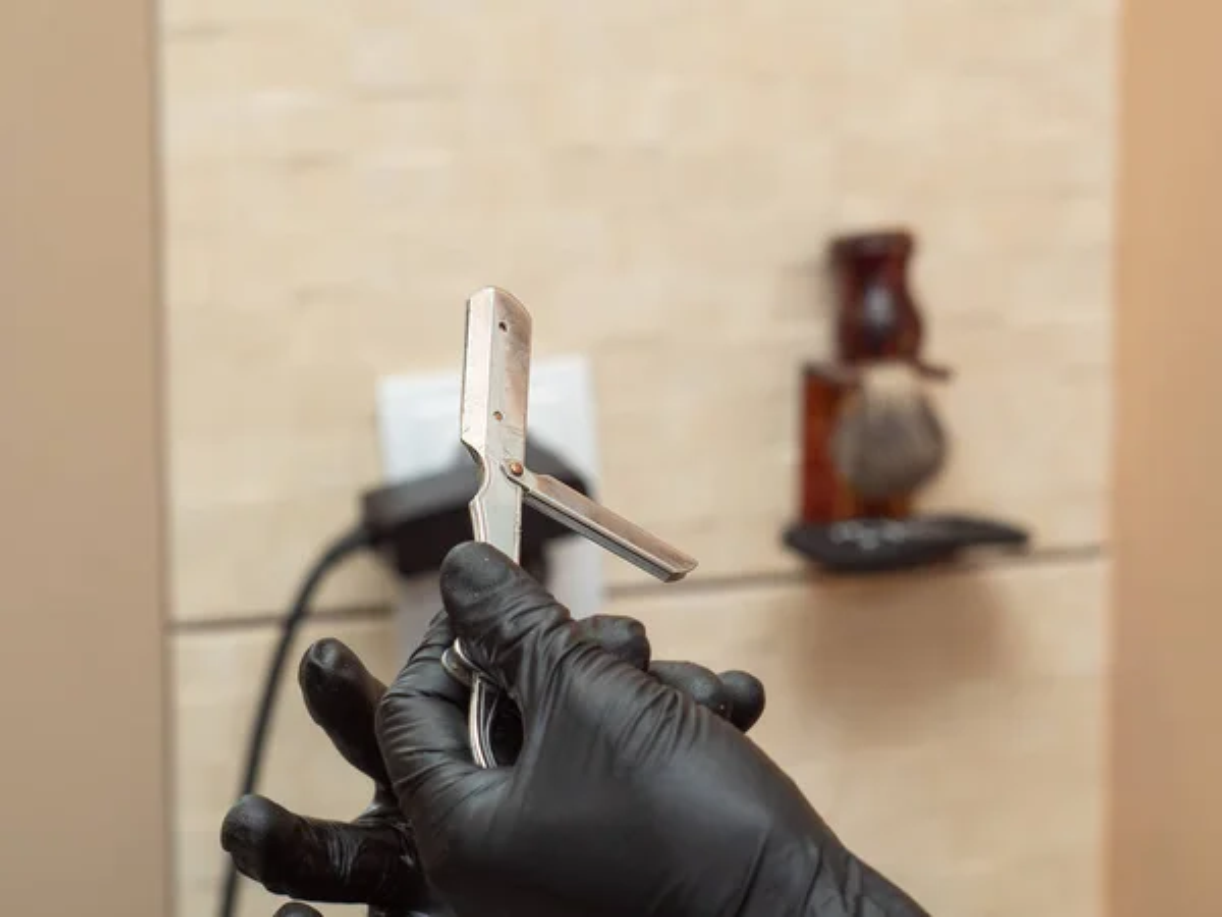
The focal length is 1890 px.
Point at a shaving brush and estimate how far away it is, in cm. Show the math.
Location: (882, 371)
Opposite edges: (870, 233), (891, 498)
Size in pixels = √((891 − 870)² + (498 − 233)²) = 266 px
Physical size ≈ 10.8 cm
Depth = focal length × physical size ÷ size in pixels = 1890 × 10.8 ÷ 266 = 76.7 cm
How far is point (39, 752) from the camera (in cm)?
71.5
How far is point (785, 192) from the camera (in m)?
0.782
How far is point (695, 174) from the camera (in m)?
0.772
